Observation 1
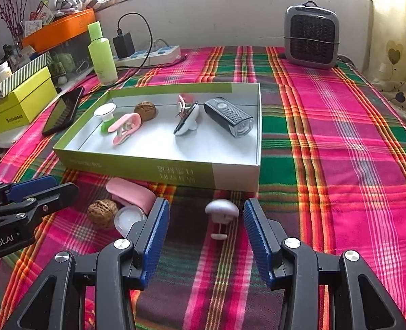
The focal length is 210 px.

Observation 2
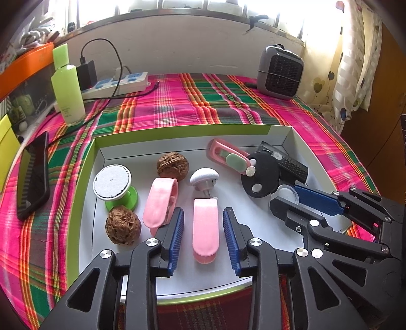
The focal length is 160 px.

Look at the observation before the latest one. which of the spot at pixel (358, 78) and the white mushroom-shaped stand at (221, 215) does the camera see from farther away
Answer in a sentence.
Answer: It would be the spot at pixel (358, 78).
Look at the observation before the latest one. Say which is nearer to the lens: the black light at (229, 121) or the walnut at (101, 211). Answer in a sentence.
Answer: The closer one is the walnut.
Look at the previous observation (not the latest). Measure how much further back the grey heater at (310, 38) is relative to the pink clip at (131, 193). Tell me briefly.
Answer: 14.4 cm farther.
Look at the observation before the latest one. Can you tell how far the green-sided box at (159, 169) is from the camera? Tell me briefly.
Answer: 18.3 cm, roughly.
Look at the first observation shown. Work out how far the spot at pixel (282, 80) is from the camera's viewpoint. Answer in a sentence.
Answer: The camera is 32.5 cm from the spot at pixel (282, 80).
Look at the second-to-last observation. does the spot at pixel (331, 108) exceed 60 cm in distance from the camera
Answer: No.
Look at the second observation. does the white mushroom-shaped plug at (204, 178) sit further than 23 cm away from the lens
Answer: No.
